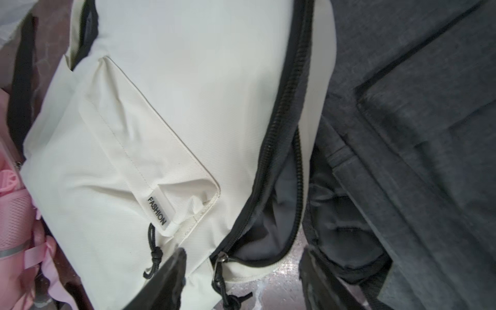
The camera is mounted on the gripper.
[INFO] the tag at column 159, row 203 grip opening (centimeters): 1.9
[INFO] real length of the tag at column 159, row 203 (centimeters): 3.1
